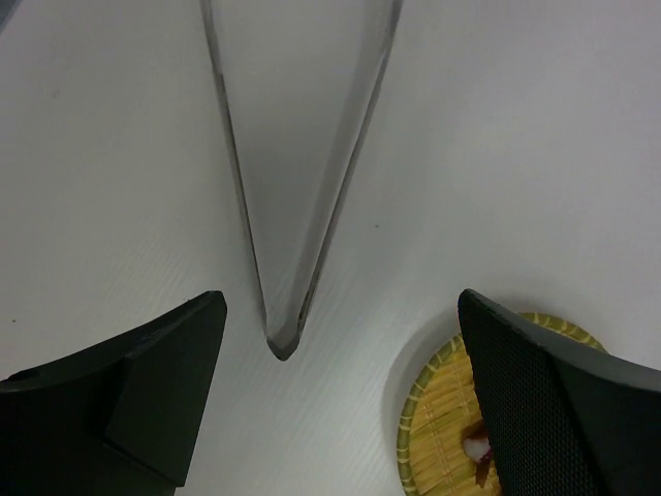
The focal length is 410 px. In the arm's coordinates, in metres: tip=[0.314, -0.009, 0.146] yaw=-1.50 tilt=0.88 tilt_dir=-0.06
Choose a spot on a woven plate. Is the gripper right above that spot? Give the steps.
Woven plate: pixel (441, 407)
Going straight down, the gripper lands at: (310, 275)
Error right in the picture ≈ 0.091 m
Error up in the picture ≈ -0.093 m
Picture right, in the arm's axes = (cos(yaw), sin(yaw)) = (cos(-1.50), sin(-1.50)) = (0.071, -0.997)
Picture up, in the arm's axes = (-sin(yaw), cos(yaw)) = (0.997, 0.071)
Move = error right × picture right + error up × picture up = 0.091 × (0.071, -0.997) + (-0.093) × (0.997, 0.071) = (-0.086, -0.097) m
Goal = tip + move = (0.314, -0.009) + (-0.086, -0.097) = (0.228, -0.106) m
Distance to move = √((-0.086)² + (-0.097)²) = 0.130 m
Lined up (within 0.02 m)? 0.130 ≥ 0.02, so no
